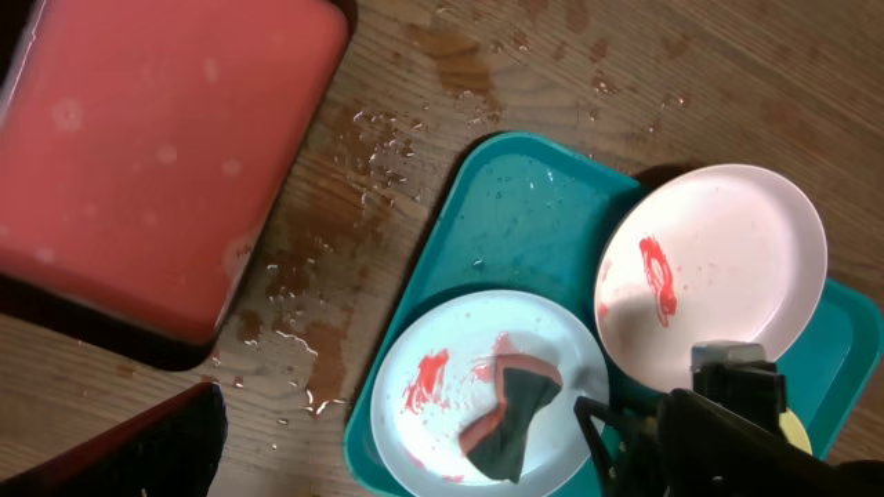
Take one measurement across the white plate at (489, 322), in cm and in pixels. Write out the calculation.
Actual size: about 19.0 cm
Opposite edges: (373, 393), (607, 393)
Size in the image = 607 - 373 = 234 px
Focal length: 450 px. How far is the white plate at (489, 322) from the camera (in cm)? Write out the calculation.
Depth = focal length * actual size / size in the image = 450 * 19.0 / 234 = 36.5 cm
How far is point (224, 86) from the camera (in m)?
0.294
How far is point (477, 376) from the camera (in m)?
0.357
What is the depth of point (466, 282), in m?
0.344
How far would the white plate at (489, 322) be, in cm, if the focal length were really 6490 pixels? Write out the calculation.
Depth = focal length * actual size / size in the image = 6490 * 19.0 / 234 = 527.0 cm
